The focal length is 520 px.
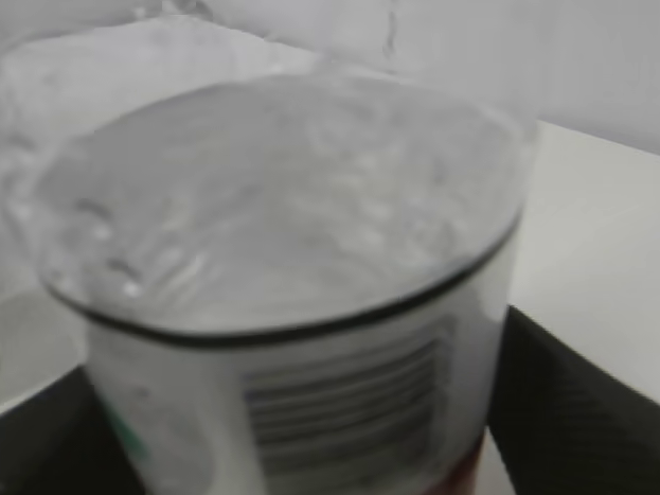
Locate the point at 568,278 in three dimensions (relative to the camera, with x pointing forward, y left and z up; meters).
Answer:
(0.235, -0.107, -0.014)

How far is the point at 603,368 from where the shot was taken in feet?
0.635

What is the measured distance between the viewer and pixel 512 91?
39.0 centimetres

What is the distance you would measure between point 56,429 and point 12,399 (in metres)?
0.156

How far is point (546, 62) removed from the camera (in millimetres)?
361

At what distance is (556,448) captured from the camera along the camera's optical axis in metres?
0.086

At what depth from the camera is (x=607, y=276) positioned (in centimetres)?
23.4

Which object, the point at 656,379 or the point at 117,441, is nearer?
the point at 117,441

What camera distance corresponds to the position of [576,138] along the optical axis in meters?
0.346

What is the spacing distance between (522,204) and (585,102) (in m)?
0.121

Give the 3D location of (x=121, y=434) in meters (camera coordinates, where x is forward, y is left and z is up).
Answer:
(0.092, 0.036, -0.032)

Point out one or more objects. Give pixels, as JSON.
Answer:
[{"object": "water", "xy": [280, 207]}]

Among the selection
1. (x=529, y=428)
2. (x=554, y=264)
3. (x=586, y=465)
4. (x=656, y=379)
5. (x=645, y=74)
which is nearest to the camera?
(x=586, y=465)

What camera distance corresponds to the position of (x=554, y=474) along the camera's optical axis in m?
0.087

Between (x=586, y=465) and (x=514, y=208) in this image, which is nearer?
(x=586, y=465)

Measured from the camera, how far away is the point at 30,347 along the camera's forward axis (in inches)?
8.86

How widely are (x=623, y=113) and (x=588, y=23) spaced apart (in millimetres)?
62
